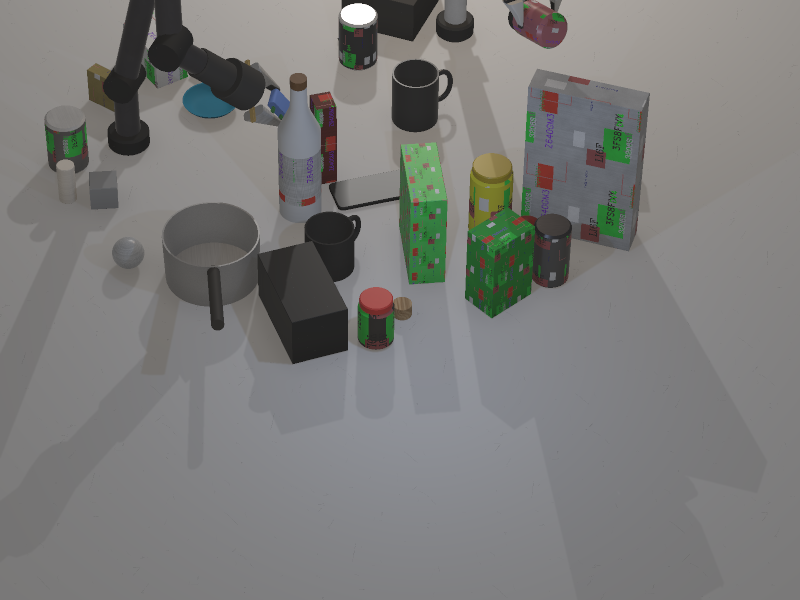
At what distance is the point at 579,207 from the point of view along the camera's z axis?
483.2 centimetres

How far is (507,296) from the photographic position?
472.9cm

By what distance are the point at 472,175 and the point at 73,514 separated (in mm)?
955

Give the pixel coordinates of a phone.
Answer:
[366, 190]

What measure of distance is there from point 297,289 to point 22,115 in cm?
79.0

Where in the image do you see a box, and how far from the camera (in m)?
(328,133), 4.908 m

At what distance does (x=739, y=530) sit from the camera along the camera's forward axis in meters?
4.38

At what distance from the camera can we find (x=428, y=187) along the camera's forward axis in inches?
184.67

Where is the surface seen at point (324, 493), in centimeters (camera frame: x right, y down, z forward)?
(-12.2, 31.3, 442.8)

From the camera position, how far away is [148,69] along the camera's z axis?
17.008ft

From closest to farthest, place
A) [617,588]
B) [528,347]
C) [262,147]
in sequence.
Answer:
[617,588] → [528,347] → [262,147]

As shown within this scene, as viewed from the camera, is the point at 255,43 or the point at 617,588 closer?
the point at 617,588

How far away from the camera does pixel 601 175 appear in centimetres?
476.7

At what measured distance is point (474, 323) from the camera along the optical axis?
185.96 inches

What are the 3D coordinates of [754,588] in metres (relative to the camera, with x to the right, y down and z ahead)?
(0.556, 0.452, 4.292)

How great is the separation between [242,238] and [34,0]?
85.1 cm

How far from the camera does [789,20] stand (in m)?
5.36

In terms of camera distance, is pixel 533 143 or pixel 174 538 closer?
pixel 174 538

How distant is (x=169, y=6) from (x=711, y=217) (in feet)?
3.46
